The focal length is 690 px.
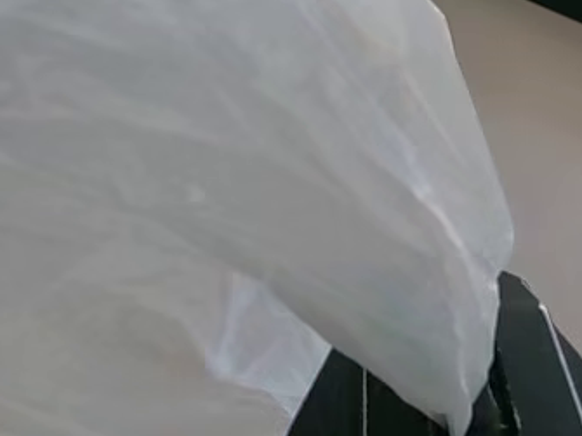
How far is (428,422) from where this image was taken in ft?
0.208

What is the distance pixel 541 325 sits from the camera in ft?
0.232

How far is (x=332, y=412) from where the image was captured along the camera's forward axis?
65mm

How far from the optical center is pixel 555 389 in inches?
2.52

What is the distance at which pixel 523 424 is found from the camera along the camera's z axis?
0.199 ft

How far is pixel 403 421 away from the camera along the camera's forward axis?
0.208ft

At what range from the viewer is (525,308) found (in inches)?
2.87
